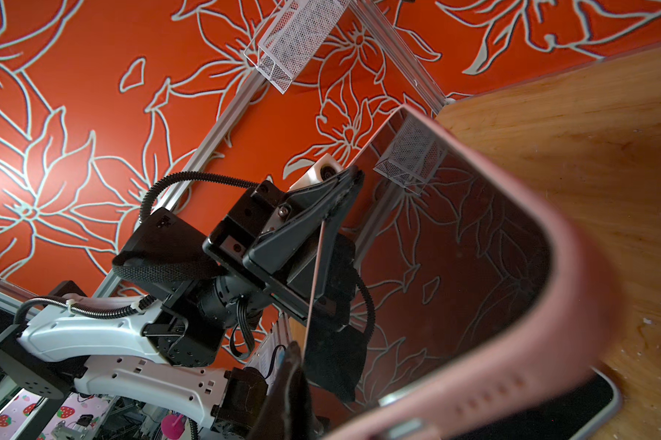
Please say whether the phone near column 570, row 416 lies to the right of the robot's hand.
yes
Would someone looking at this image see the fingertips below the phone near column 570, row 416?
no
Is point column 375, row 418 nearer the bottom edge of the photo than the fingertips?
yes
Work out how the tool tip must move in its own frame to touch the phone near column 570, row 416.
20.8 cm to the right; 14.3 cm down; 4.7 cm forward
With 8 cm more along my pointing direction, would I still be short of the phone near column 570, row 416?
no
